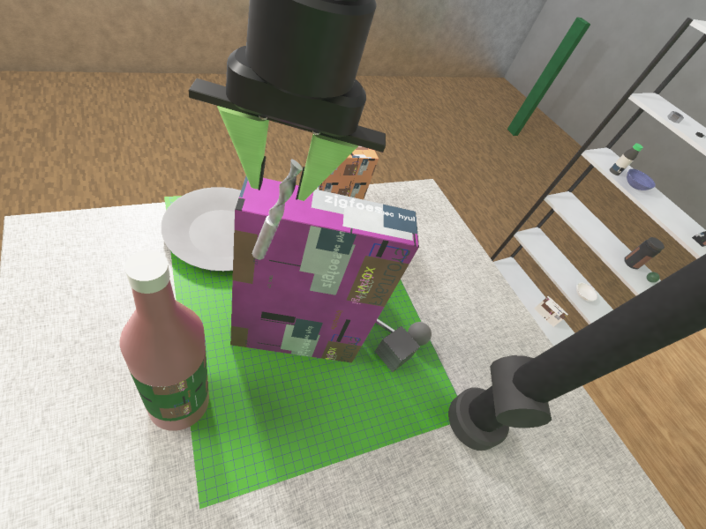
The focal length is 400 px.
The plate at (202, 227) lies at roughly 71.7 cm from the camera.
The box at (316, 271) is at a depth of 45.2 cm.
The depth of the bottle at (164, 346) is 35.9 cm.
